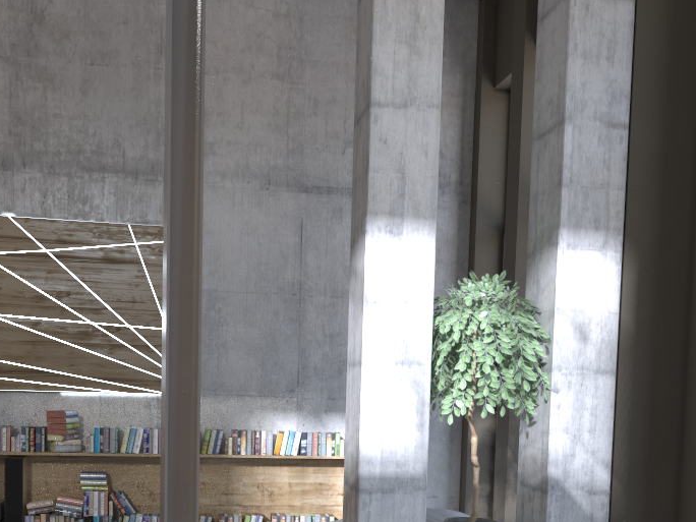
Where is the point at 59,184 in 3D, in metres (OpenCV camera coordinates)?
(-2.54, -0.65, 8.20)

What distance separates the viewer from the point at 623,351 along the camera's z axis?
5311 mm

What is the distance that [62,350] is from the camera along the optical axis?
795cm

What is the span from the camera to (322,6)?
8.81 meters

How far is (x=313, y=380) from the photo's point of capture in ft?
27.5

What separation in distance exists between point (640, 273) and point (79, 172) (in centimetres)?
507

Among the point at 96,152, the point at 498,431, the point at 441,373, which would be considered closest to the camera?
the point at 441,373

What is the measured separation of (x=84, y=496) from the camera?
7.63m

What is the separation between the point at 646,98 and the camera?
5.51 meters

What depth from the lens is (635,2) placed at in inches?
220

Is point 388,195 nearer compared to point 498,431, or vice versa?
point 388,195

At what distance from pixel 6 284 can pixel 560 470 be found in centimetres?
515

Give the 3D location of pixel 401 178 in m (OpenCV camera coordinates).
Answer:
(0.30, -0.45, 5.20)

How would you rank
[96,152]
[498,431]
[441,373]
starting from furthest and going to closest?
[96,152]
[498,431]
[441,373]

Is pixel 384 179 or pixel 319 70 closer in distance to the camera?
pixel 384 179

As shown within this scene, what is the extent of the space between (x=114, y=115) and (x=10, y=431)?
116 inches

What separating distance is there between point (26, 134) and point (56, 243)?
3.16ft

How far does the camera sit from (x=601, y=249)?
17.6 feet

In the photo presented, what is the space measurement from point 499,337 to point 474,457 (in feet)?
2.43

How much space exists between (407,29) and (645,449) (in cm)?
280

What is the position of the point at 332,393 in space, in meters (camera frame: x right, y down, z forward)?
(-0.15, 1.24, 8.40)

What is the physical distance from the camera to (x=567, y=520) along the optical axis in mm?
5138

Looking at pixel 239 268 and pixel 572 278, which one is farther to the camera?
pixel 239 268
